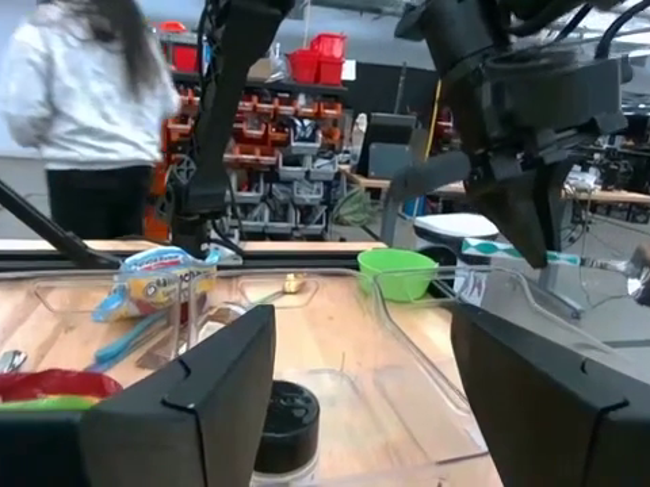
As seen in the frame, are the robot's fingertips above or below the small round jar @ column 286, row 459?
above
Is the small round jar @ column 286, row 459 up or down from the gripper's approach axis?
down
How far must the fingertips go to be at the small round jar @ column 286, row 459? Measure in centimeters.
12.3 cm
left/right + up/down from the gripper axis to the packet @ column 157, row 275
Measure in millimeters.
196 mm left, 149 mm down
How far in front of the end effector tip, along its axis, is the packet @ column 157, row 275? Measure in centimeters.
35.7 cm
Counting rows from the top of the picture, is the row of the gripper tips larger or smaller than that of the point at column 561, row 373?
smaller
